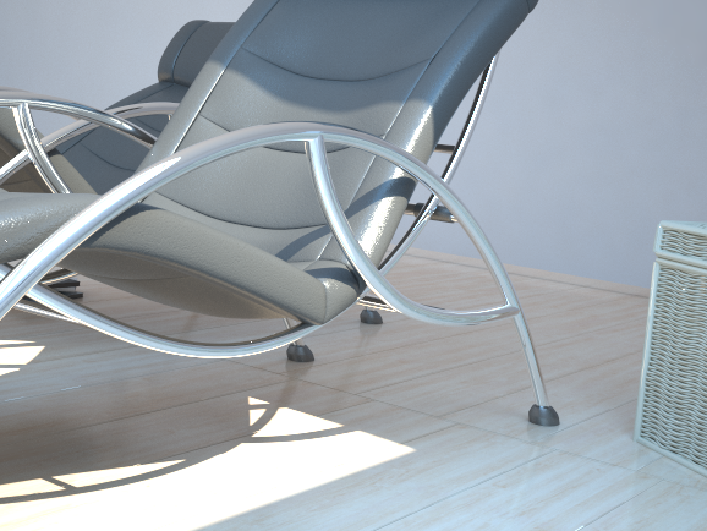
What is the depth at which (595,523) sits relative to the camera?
193 centimetres

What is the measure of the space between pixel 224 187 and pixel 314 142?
58 cm

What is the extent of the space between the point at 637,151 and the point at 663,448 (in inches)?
97.4

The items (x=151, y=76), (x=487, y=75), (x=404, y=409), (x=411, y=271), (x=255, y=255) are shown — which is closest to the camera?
(x=255, y=255)

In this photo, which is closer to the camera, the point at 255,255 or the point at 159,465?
the point at 255,255

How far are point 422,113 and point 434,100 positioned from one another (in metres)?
0.04

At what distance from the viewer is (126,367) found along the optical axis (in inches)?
110

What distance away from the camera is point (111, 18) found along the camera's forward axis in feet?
21.8

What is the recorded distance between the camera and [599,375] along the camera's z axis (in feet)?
10.1

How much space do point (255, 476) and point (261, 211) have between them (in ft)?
1.71

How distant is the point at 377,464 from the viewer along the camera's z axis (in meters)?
2.17

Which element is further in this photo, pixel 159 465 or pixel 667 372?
pixel 667 372

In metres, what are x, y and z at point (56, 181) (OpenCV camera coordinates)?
(-0.61, -0.17, 2.29)

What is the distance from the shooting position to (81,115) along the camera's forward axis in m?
2.31

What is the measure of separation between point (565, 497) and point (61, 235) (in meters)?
1.12

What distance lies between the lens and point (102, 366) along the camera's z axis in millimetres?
2792

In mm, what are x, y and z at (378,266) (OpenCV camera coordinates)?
(46, 1, 1984)

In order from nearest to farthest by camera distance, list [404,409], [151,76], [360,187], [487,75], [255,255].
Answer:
[255,255], [360,187], [487,75], [404,409], [151,76]

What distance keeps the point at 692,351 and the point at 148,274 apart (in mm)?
1179

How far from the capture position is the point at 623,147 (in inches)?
183

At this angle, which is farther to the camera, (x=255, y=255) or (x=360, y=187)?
(x=360, y=187)

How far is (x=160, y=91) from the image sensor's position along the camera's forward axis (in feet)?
11.8

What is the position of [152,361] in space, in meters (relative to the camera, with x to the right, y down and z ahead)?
(-0.52, 0.25, 2.88)
